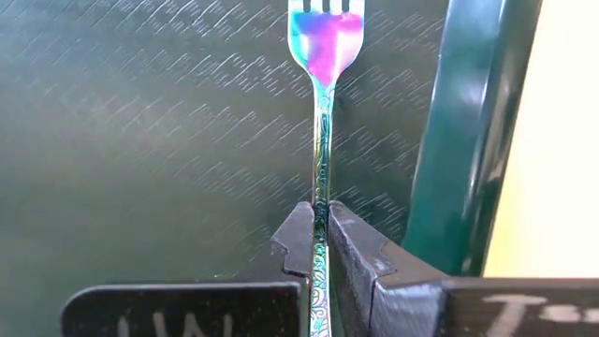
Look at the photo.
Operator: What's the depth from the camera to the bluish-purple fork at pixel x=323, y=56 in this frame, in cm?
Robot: 10.3 cm from the camera.
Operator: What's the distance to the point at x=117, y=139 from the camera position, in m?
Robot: Roughly 0.145 m from the viewpoint.
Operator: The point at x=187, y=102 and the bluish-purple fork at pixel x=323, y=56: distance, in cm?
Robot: That's roughly 6.5 cm.
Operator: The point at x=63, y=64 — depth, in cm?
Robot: It's roughly 14.8 cm from the lens.
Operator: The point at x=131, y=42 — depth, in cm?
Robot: 13.8 cm or so.
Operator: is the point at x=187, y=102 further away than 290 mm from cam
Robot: no
